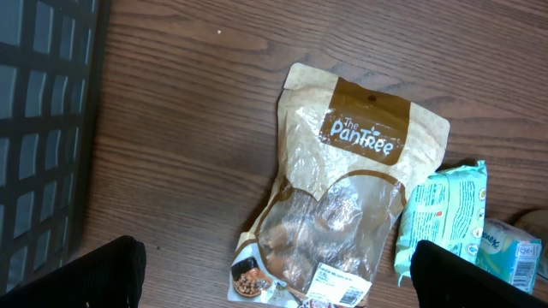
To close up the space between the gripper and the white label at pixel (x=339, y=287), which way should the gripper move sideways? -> right
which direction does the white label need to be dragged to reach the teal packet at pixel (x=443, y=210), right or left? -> right
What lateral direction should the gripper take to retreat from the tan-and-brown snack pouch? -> left
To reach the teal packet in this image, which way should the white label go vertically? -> up
